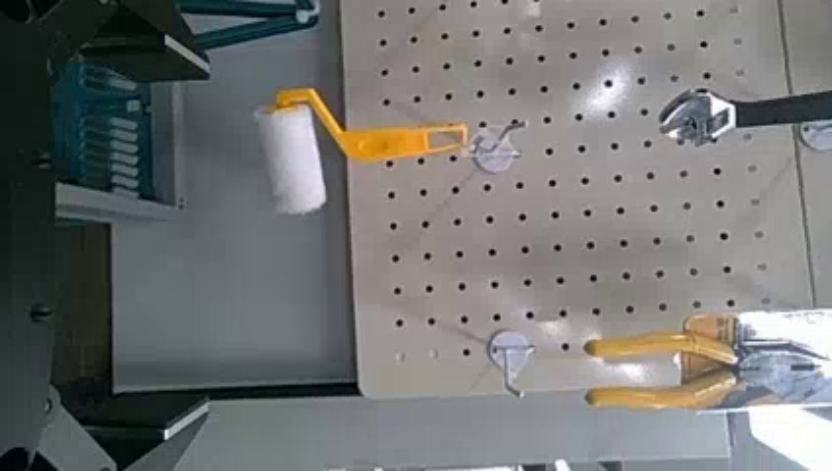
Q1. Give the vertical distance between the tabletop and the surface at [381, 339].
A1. 3.1 cm

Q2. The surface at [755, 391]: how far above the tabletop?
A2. 10.4 cm

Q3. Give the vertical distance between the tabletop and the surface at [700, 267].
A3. 2.9 cm

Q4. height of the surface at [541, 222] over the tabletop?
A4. 3.0 cm

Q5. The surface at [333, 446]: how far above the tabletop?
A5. 0.0 cm

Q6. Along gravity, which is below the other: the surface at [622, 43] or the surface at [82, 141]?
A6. the surface at [622, 43]

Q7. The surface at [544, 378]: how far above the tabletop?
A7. 3.0 cm

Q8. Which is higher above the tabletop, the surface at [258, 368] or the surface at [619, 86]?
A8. the surface at [619, 86]

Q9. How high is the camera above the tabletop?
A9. 41.3 cm

